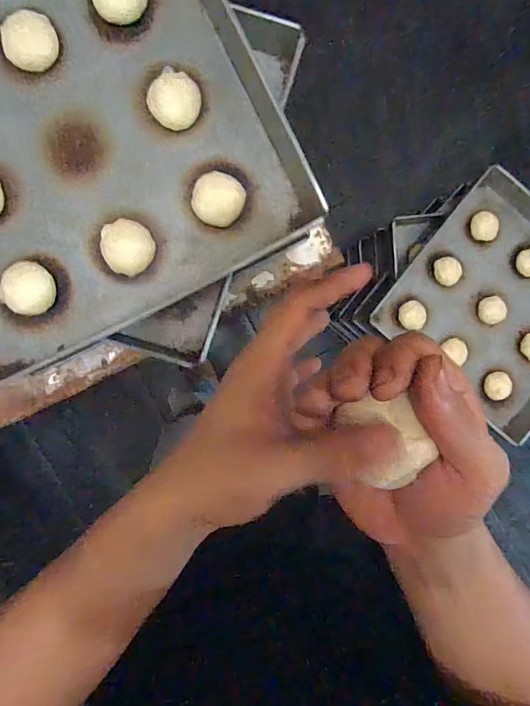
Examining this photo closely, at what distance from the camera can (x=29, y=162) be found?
0.47m

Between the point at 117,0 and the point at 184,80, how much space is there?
10.4cm

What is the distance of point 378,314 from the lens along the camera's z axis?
91.9 cm

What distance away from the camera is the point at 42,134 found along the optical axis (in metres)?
0.46

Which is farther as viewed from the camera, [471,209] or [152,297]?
[471,209]

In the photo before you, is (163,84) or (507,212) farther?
(507,212)

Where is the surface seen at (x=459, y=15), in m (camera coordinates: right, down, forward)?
(0.685, -1.197, 1.487)

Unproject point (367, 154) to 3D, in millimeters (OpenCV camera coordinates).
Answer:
(394, -772, 1641)

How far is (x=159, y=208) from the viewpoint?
0.48 meters

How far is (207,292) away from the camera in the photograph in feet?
1.79

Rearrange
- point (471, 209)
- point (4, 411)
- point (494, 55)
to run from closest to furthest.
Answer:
1. point (4, 411)
2. point (471, 209)
3. point (494, 55)

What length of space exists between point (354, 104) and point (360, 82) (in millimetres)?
81

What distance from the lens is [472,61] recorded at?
1.55 meters

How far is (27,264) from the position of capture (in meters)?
0.46

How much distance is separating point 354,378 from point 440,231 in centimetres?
85.1

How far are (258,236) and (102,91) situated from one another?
9.35 inches

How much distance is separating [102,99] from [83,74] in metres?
0.03

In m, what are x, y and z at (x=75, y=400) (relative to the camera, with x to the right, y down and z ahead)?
(-0.277, 0.067, 0.623)

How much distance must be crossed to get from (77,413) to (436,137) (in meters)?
1.69

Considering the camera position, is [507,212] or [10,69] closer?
[10,69]

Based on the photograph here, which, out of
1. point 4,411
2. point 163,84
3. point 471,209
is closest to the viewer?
point 163,84

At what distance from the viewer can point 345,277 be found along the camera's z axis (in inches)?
10.18

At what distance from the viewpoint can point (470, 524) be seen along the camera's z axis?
0.745ft
